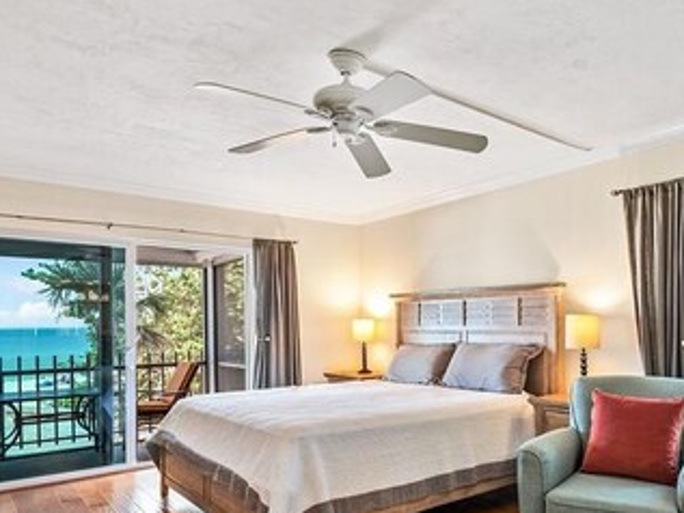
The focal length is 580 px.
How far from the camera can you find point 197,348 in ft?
23.6

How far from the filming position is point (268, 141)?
3030mm

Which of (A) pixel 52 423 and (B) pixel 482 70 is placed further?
(A) pixel 52 423

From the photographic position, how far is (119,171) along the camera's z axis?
510 cm

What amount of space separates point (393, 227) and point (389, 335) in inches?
43.9

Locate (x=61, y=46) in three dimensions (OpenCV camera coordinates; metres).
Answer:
(-1.15, -0.89, 2.97)

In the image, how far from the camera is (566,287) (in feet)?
13.4

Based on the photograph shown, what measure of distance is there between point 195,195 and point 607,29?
4.07 m

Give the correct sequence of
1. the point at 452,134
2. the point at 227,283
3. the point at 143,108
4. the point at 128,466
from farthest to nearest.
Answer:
1. the point at 227,283
2. the point at 128,466
3. the point at 143,108
4. the point at 452,134

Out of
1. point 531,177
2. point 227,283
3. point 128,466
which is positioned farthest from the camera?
point 227,283

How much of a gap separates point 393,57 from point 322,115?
42cm

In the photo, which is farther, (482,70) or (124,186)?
(124,186)

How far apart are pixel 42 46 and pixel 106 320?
9.77 ft

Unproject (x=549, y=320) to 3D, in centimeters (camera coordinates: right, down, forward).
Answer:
(156, 47, 411)

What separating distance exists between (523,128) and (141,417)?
185 inches

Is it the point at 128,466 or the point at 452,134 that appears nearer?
the point at 452,134

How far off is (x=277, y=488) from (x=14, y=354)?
3.40m

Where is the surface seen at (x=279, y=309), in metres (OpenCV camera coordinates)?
(-0.54, 0.53, 5.86)

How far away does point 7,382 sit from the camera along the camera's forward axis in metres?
5.33

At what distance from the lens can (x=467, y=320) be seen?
486cm

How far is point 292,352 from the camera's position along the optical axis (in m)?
5.88

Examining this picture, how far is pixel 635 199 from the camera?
11.5 ft

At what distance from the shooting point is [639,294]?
3.37m
